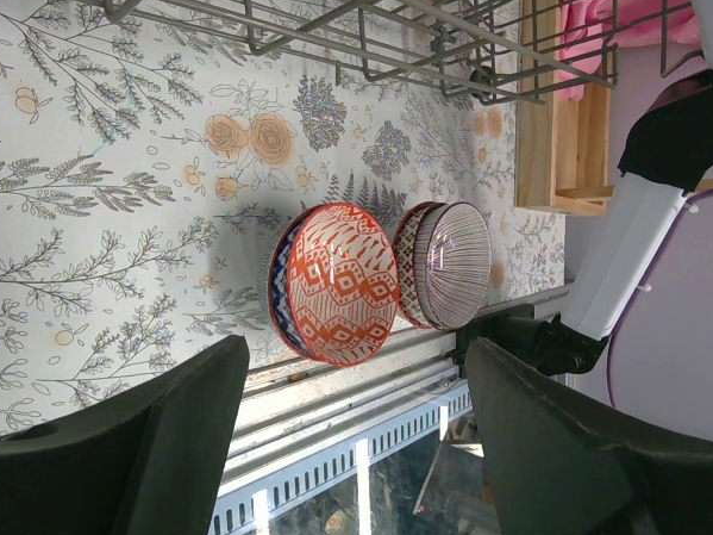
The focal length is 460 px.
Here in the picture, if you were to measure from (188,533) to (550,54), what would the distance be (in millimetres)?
689

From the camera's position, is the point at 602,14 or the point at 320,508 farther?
the point at 602,14

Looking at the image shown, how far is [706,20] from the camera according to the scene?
0.318m

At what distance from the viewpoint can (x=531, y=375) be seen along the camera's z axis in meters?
0.104

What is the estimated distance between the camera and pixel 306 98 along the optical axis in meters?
0.394

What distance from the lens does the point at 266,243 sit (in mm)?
372

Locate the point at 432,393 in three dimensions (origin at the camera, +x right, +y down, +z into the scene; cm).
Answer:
(9.0, 14.9, 53.9)

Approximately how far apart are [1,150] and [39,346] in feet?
0.359

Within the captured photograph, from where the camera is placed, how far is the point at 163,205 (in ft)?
1.031

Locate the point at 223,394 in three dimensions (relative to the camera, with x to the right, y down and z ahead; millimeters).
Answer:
(-35, 34, 121)

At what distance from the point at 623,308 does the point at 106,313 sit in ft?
1.507

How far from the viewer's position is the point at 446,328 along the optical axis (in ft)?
1.341

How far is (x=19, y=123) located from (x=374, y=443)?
1.291 feet

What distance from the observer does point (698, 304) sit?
28.99 inches

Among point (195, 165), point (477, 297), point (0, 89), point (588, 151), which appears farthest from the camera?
point (588, 151)

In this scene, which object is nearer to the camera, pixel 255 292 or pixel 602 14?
pixel 255 292

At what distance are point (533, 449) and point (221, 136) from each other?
0.316 m

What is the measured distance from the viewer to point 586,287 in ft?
1.544

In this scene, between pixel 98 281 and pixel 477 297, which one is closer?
pixel 98 281

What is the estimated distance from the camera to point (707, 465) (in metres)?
0.044

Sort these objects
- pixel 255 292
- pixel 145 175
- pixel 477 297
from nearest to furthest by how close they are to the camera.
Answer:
pixel 145 175, pixel 255 292, pixel 477 297

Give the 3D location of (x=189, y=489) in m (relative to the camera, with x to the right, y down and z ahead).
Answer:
(-0.036, 0.047, 0.098)

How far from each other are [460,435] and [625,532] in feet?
1.839
